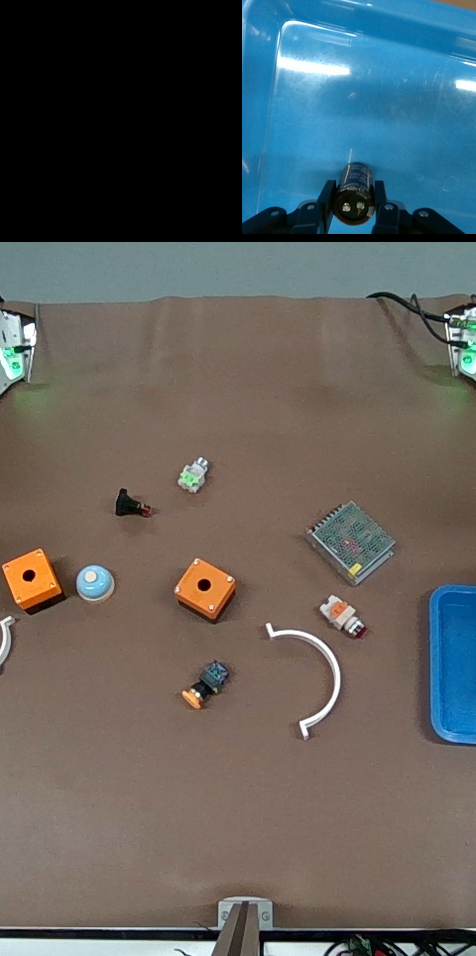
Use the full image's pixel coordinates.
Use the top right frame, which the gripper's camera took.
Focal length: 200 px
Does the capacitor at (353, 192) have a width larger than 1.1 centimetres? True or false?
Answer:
true
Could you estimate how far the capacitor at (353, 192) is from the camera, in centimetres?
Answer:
~13.5 centimetres
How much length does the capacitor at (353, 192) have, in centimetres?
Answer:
~5.1 centimetres
